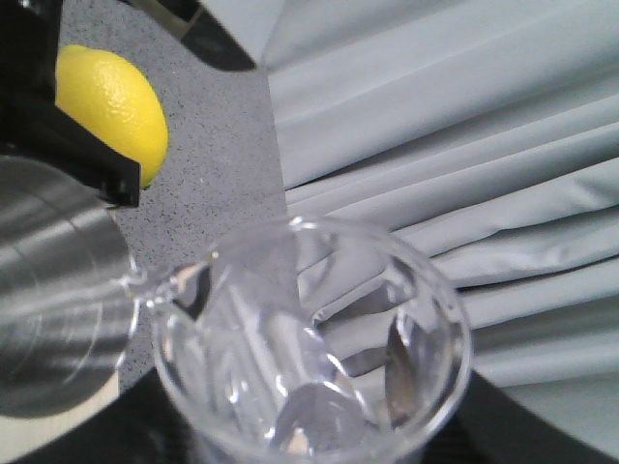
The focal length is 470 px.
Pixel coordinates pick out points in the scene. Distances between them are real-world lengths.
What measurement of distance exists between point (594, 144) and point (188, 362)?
529 millimetres

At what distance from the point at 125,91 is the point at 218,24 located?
183mm

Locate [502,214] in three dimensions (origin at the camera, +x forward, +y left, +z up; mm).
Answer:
(507, -202, 8)

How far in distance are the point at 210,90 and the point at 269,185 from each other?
0.460 feet

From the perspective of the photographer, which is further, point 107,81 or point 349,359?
point 107,81

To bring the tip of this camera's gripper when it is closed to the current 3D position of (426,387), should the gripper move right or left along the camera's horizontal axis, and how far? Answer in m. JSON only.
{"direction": "right", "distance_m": 0.019}

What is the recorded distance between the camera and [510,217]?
505mm

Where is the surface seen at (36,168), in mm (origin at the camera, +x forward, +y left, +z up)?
(92, 53, 10)

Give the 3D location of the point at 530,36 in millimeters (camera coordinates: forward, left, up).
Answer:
(561, -255, 218)

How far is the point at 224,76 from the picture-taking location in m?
0.58

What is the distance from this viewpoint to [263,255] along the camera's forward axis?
0.11m

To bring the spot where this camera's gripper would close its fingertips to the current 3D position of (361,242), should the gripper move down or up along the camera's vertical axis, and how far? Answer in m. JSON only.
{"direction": "up", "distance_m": 0.024}

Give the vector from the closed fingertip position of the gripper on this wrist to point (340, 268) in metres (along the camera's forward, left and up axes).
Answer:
(0.013, -0.007, 0.019)

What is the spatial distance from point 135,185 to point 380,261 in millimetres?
98

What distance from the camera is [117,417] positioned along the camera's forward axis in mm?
73

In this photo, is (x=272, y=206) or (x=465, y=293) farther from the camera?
(x=272, y=206)

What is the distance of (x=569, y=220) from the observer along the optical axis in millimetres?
508

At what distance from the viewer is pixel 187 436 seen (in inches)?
2.79

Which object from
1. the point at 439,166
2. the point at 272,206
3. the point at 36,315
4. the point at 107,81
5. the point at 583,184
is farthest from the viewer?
the point at 272,206

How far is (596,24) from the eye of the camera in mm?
540

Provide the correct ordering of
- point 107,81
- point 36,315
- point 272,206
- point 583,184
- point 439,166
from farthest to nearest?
1. point 272,206
2. point 439,166
3. point 583,184
4. point 107,81
5. point 36,315

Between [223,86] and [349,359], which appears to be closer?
[349,359]

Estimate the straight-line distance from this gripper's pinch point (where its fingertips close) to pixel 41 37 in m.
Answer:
0.10

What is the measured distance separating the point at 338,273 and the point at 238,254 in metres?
0.04

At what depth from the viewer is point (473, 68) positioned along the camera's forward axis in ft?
1.90

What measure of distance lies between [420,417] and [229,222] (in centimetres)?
42.7

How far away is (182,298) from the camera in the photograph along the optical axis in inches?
3.28
